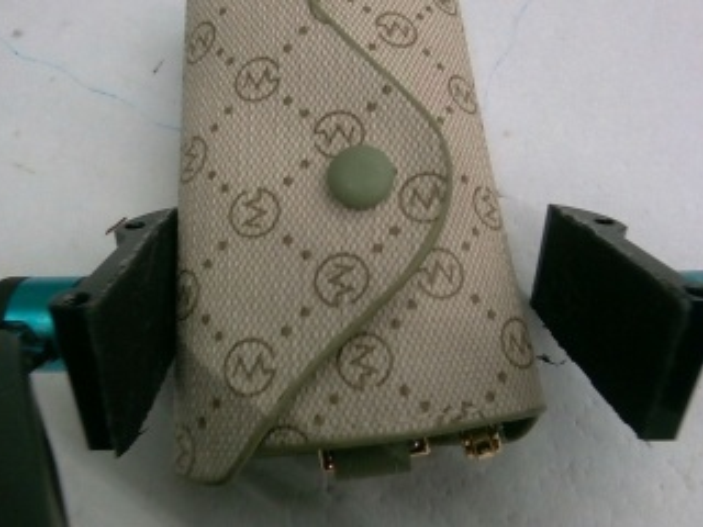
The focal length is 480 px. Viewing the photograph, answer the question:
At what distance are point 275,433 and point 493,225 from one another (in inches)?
1.78

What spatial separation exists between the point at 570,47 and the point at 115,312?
12.2 centimetres

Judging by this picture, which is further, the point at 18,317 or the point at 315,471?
the point at 315,471

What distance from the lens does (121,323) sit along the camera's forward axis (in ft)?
0.208

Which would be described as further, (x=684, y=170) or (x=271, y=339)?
(x=684, y=170)

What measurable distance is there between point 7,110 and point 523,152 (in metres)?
0.122

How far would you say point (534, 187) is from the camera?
0.110m

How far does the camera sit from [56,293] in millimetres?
64

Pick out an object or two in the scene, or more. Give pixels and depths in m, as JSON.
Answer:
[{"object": "snap button", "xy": [361, 176], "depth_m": 0.070}, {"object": "small metal clips", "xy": [409, 451], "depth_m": 0.069}, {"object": "pouch", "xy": [354, 240], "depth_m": 0.070}]

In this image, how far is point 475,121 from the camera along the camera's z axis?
0.266ft

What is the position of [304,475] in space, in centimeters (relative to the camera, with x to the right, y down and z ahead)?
(-0.9, 4.0, 9.0)

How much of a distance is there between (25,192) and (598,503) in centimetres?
13.5

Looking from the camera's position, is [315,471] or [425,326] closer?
[425,326]

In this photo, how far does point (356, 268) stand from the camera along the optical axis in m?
0.069

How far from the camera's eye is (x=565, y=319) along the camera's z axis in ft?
0.281

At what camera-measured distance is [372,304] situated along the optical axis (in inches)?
2.66

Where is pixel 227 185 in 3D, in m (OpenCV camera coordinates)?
(-0.019, -0.012, 0.073)

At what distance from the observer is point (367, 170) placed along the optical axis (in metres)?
0.070
